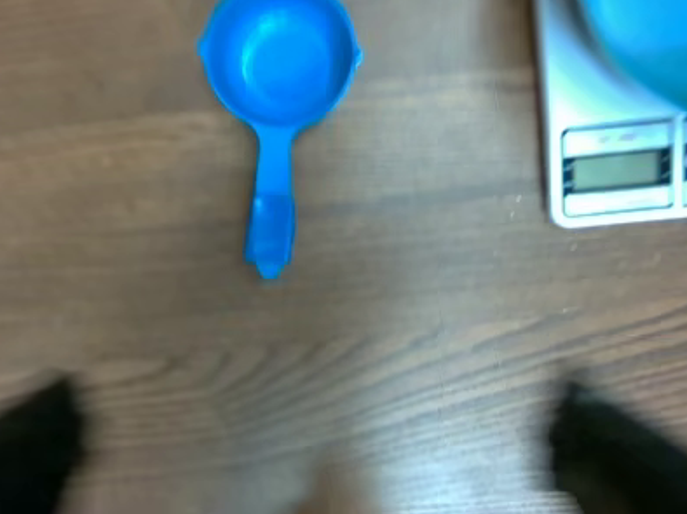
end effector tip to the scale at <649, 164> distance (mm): 324
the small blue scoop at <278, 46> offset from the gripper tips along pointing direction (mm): 298
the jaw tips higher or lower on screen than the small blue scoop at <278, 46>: lower
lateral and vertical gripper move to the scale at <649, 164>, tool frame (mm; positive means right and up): 197, -58
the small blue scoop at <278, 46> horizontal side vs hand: left
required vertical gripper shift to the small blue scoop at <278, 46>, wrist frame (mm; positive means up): 3
